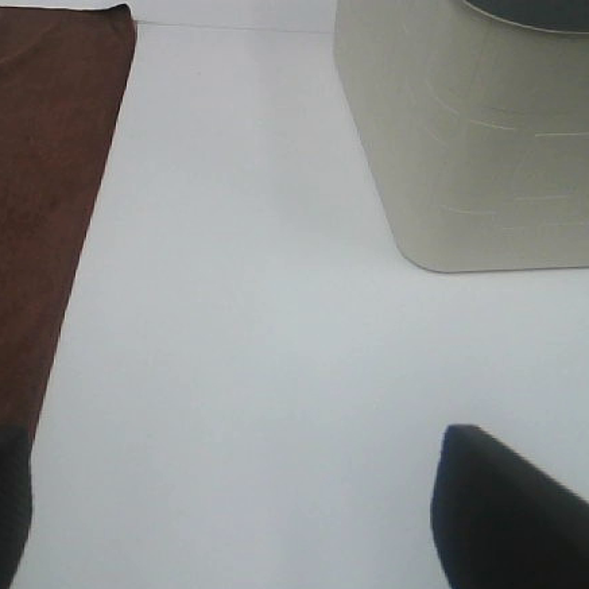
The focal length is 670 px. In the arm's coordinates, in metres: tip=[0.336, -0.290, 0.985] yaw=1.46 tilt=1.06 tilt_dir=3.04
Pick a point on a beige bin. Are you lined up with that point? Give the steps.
Beige bin: at (512, 140)
Spot straight below the gripper: below the picture
Gap right in the picture ≈ 0.157 m
Gap up in the picture ≈ 0.250 m
Picture right, in the arm's axes = (cos(yaw), sin(yaw)) = (cos(1.46), sin(1.46)) = (0.111, 0.994)
Picture up, in the arm's axes = (-sin(yaw), cos(yaw)) = (-0.994, 0.111)
Move = gap right × picture right + gap up × picture up = 0.157 × (0.111, 0.994) + 0.250 × (-0.994, 0.111) = (-0.231, 0.184) m
Target = tip + move = (0.336, -0.290) + (-0.231, 0.184) = (0.105, -0.106) m
Distance to move = √((-0.231)² + 0.184²) = 0.295 m
Lined up (within 0.02 m)? 0.295 ≥ 0.02, so no
